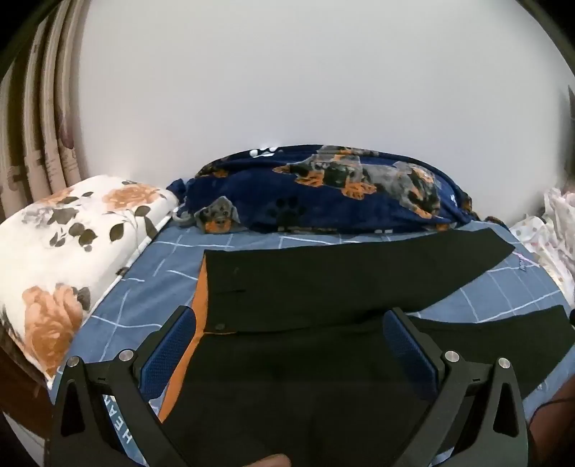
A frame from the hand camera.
**depth check: the spot at (138,277) beyond the spot at (369,389)?**
Yes

**Is the spot at (132,220) located more distant from the camera compared to the spot at (249,342)?**
Yes

**Tell me the distance from the viewpoint to the spot at (411,186). Measure in centimetres.**
45.9 centimetres

